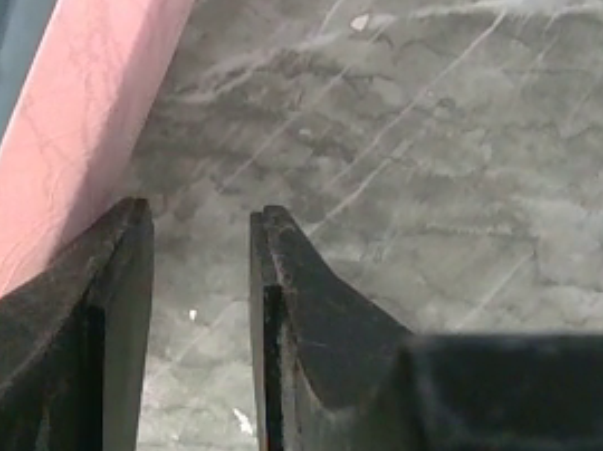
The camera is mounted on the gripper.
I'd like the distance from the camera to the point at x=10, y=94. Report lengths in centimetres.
16.2 cm
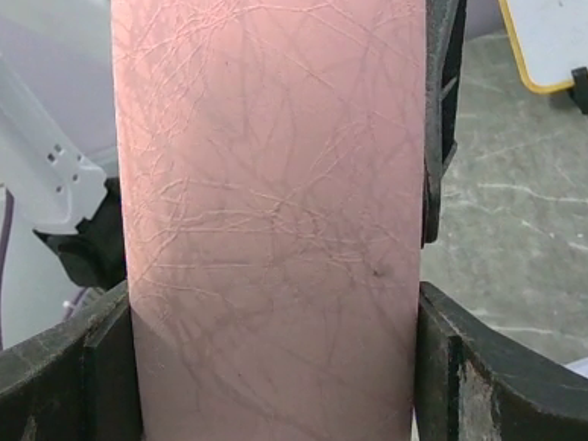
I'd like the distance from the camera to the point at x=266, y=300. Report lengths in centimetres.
11.6 cm
